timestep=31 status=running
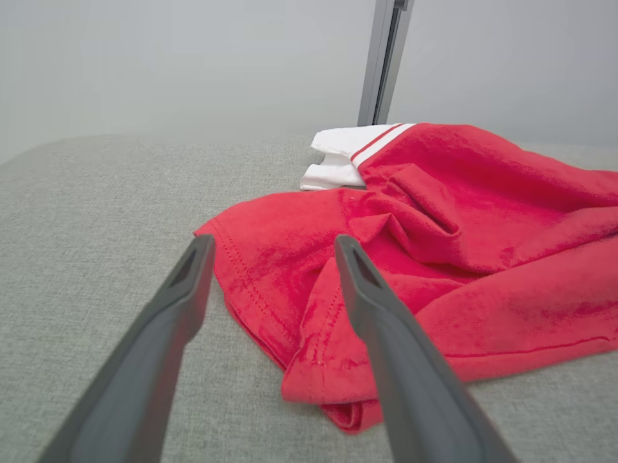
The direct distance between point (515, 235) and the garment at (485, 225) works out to 0.8 inches.
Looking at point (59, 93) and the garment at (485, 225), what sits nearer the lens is the garment at (485, 225).
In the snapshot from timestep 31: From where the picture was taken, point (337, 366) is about 5.4 inches away.
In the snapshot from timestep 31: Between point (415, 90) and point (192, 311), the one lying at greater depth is point (415, 90).
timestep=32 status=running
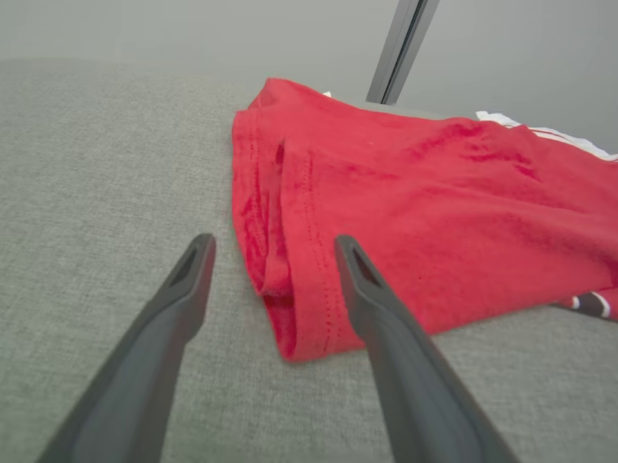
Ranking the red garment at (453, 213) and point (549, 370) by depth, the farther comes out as the red garment at (453, 213).
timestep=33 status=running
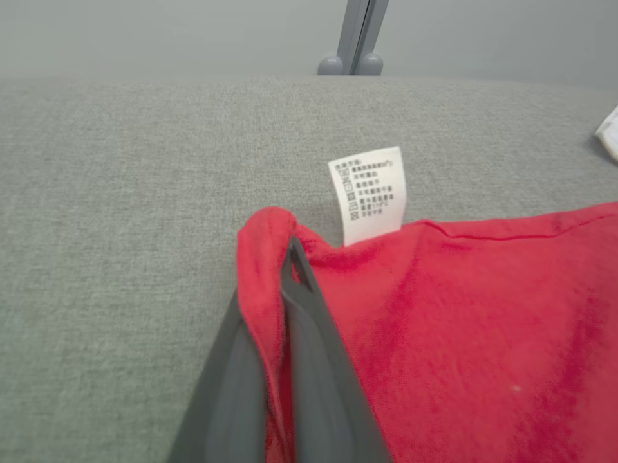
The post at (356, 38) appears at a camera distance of 19.2 inches.
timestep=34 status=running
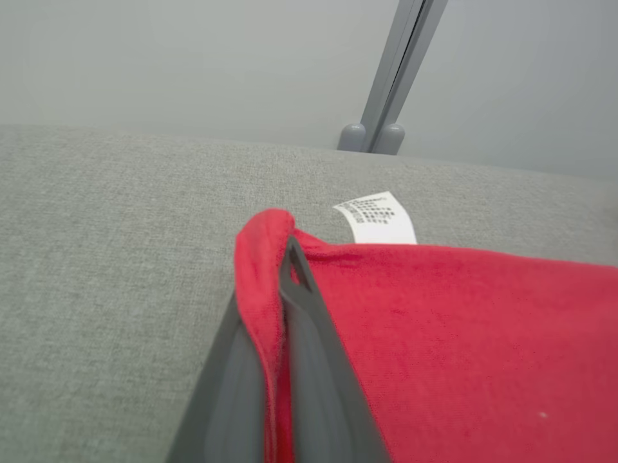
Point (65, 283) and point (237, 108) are 17.2 inches apart.
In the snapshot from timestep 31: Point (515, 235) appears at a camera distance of 9.0 inches.
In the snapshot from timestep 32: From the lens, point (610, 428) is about 5.3 inches away.
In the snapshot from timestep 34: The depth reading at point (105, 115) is 20.3 inches.
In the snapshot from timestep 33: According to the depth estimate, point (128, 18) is 16.3 inches from the camera.
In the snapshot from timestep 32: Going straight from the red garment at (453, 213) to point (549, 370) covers 3.3 inches.
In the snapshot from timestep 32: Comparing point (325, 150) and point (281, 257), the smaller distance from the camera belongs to point (281, 257).
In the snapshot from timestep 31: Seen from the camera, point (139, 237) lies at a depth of 8.9 inches.
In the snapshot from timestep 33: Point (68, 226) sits 5.1 inches from the camera.
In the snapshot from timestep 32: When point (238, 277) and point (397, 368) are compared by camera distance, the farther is point (238, 277).
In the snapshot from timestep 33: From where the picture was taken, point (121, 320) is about 4.3 inches away.
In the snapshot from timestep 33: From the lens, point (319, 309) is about 3.0 inches away.
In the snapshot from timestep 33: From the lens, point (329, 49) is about 19.3 inches away.
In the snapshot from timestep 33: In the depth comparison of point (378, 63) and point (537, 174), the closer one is point (537, 174).
